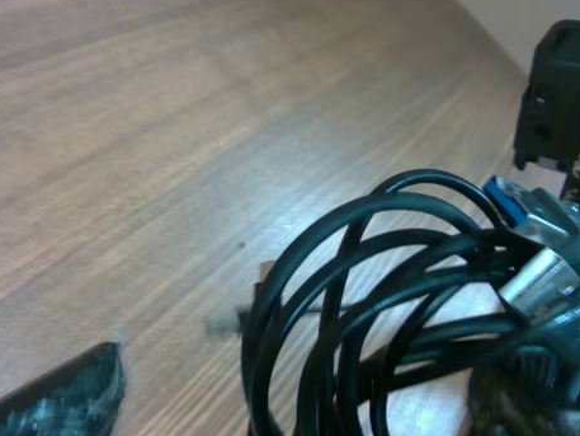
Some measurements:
point <315, 13> z distance from camera - 21.7 inches
point <246, 256> depth (from camera) - 14.1 inches
more distant: point <9, 271> or point <405, 411> - point <405, 411>
point <61, 280> observed depth - 11.4 inches
measured depth of point <227, 270> - 13.5 inches
point <24, 317> distance to camera - 10.6 inches
